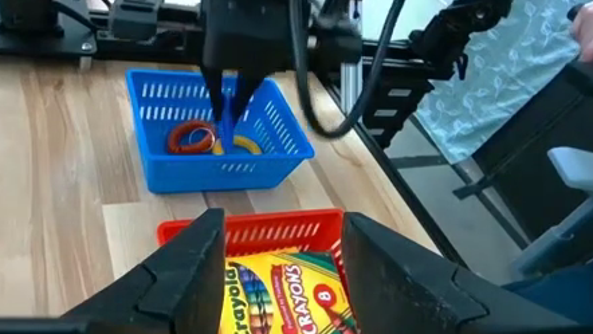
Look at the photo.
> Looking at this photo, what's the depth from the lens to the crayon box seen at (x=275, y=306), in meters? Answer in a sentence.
From the lens, the crayon box seen at (x=275, y=306) is about 0.292 m away.
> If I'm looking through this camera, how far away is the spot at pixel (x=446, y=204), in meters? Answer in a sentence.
The spot at pixel (x=446, y=204) has a depth from the camera of 2.104 m.
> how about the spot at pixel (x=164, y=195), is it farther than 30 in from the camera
no
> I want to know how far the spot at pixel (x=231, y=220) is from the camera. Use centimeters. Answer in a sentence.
From the viewpoint of this photo, the spot at pixel (x=231, y=220) is 31.0 cm away.
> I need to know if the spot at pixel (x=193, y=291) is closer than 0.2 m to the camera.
yes
